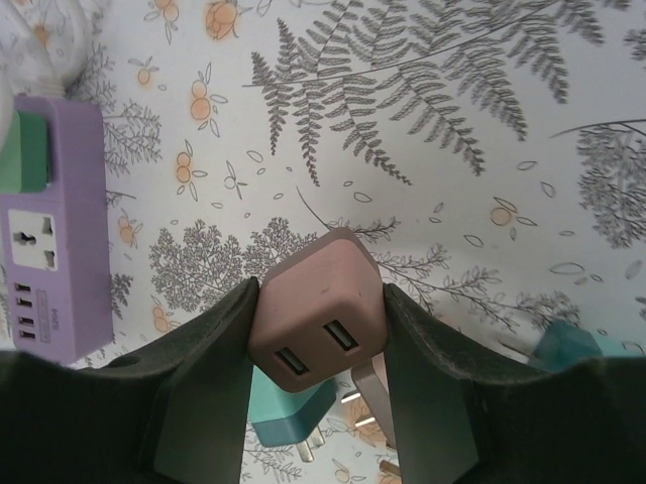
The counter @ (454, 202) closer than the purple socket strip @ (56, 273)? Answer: yes
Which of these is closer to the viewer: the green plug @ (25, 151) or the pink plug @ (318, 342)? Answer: the pink plug
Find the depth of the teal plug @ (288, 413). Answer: approximately 16.8 centimeters
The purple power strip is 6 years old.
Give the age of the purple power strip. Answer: The purple power strip is 6 years old.
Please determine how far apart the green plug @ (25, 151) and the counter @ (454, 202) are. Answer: approximately 20.9 centimeters
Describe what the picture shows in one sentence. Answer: A dark gripper holds a pink block with two slots above a pale surface printed with leaves and berries, with teal plugs nearby and a purple power strip on the left.
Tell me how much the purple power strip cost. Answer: The photo can't show what the purple power strip cost.
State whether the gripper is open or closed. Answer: Closed on an object.
